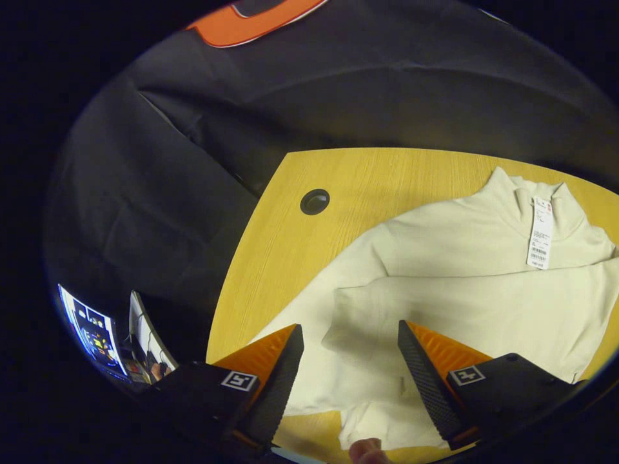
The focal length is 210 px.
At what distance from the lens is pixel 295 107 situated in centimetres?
33.7

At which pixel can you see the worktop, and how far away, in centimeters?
(296, 258), 33.7 centimeters

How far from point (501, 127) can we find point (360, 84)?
0.240m

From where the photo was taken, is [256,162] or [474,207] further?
[256,162]

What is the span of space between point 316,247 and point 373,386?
24.7 cm

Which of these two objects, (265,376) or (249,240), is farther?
(249,240)

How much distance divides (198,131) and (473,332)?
0.725 meters

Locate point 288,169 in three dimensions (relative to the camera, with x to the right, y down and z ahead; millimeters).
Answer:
(-52, -160, 457)

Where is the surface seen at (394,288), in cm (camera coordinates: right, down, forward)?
(10.2, 7.9, 22.9)

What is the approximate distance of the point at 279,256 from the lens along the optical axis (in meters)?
0.355

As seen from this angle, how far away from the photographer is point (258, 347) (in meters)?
0.108

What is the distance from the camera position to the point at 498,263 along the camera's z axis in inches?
6.80

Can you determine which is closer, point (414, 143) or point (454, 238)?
point (454, 238)

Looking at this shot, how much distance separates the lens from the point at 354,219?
31.9 centimetres

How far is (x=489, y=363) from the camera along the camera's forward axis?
0.155 feet

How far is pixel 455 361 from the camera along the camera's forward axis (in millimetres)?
65

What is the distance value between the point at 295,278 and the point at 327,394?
0.208 meters

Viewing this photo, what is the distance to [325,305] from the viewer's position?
26.8 cm
